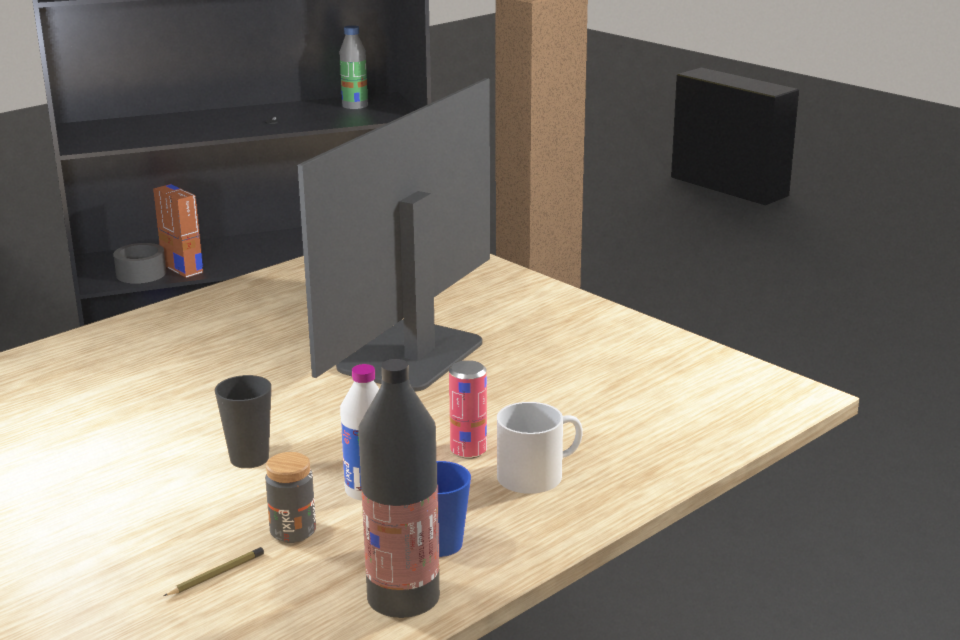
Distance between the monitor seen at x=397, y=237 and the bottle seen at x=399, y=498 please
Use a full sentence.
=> A string stretched from the monitor seen at x=397, y=237 to the bottle seen at x=399, y=498 would measure 0.67m.
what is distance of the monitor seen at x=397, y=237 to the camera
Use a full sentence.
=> The monitor seen at x=397, y=237 appears at a camera distance of 2.09m.
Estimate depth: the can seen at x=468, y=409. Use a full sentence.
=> Seen from the camera, the can seen at x=468, y=409 lies at a depth of 1.87m.
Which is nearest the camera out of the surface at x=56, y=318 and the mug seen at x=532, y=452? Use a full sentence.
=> In the comparison between the surface at x=56, y=318 and the mug seen at x=532, y=452, the closer to the camera is the mug seen at x=532, y=452.
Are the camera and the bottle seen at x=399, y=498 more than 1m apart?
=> Yes.
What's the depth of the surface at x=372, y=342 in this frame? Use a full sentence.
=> The distance between the lens and the surface at x=372, y=342 is 2.24m.
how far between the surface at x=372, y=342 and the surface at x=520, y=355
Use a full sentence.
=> The surface at x=372, y=342 and the surface at x=520, y=355 sit about 0.25m from each other.
